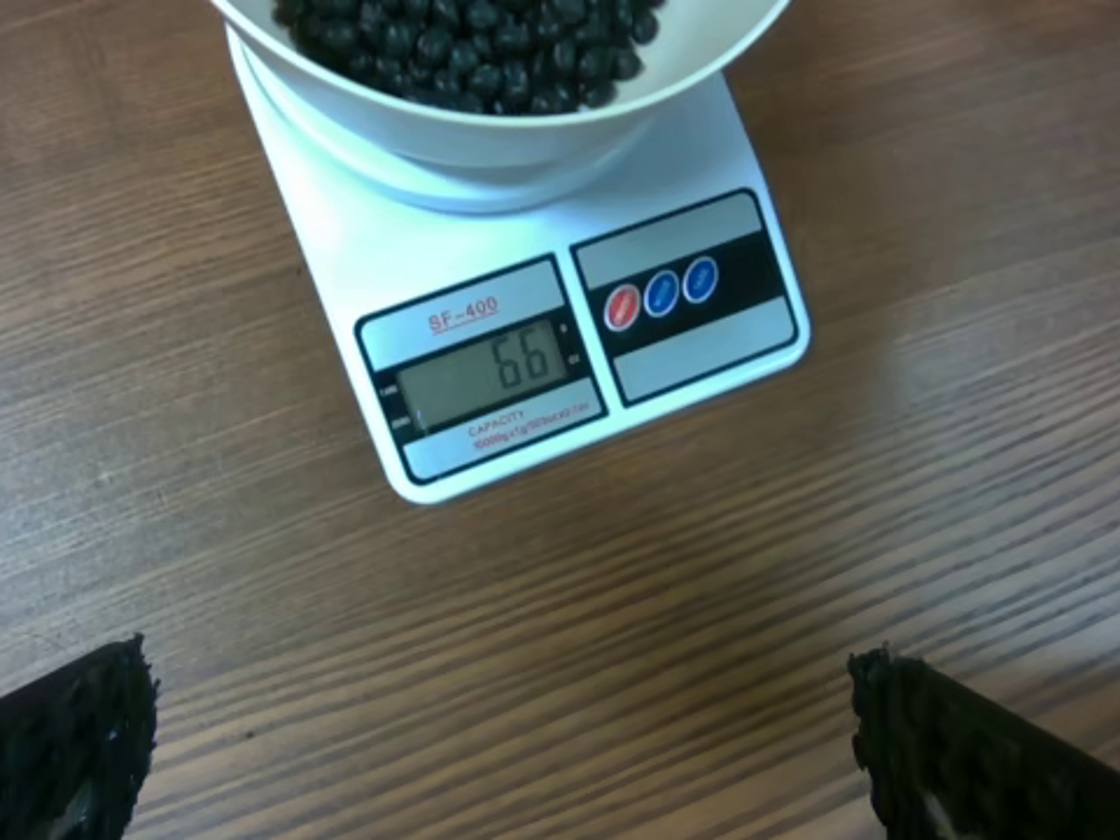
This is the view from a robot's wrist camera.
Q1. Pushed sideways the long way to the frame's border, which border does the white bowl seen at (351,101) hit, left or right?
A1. right

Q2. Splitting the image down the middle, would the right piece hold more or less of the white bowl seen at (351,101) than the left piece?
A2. less

